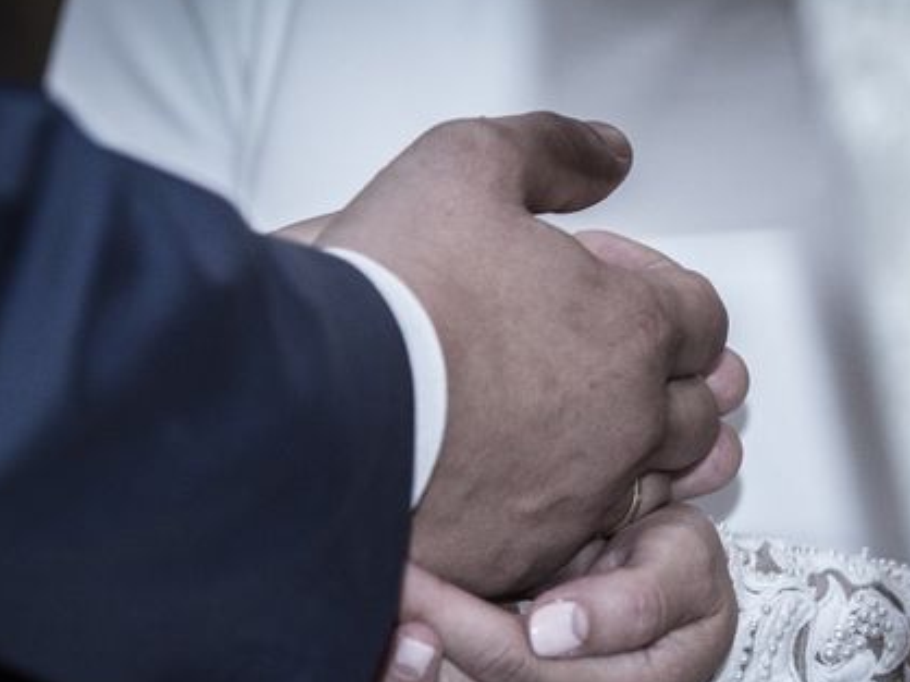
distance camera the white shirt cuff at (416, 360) It's about 54.7 cm away.
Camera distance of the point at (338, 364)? Maybe 50.6 cm.
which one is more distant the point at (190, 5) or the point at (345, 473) the point at (190, 5)
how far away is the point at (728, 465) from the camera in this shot Depth: 65.2 cm.
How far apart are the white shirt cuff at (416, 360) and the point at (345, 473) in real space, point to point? The distance is about 5.3 cm.
